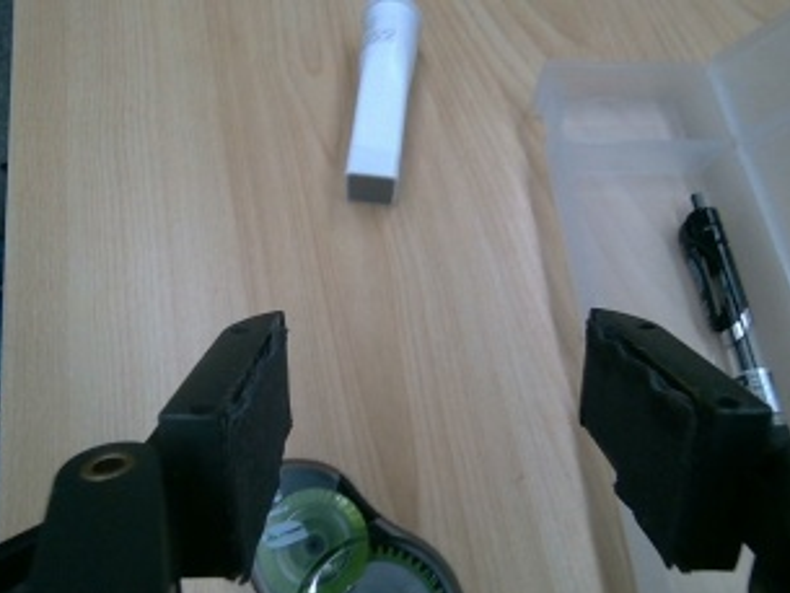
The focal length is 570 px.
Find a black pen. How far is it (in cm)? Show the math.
Position in the image: (705, 244)
Endpoints: (709, 318), (748, 305)
Size in the image = sqrt((748 - 709)^2 + (318 - 305)^2) = 41 px
Actual size: about 1.4 cm
Distance from the camera = focal length * actual size / size in the image = 570 * 1.4 / 41 = 19.5 cm
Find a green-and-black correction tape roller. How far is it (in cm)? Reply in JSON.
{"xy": [343, 568], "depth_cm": 15.6}
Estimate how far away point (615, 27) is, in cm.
27.3
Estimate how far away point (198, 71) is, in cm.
24.2
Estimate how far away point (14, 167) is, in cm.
21.7
